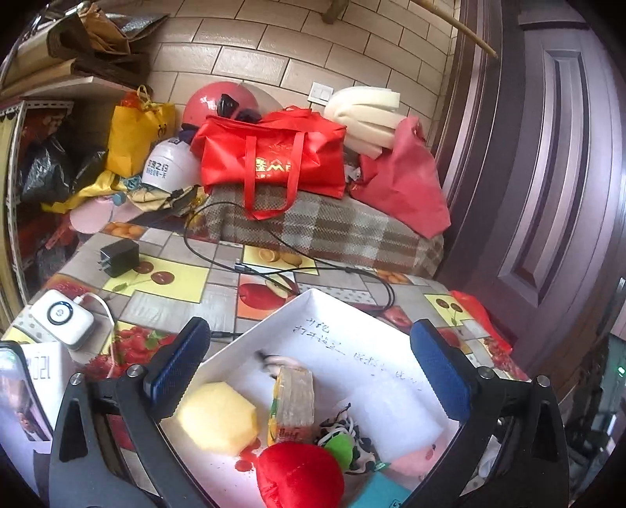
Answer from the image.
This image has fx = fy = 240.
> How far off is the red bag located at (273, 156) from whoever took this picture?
about 52.9 cm
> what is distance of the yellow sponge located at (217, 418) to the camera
about 14.6 cm
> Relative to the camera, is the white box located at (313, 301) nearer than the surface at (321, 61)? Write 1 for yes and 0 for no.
1
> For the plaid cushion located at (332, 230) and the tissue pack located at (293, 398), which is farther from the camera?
the plaid cushion
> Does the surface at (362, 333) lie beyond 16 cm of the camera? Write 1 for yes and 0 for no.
1
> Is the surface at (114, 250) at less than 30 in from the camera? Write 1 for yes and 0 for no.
1
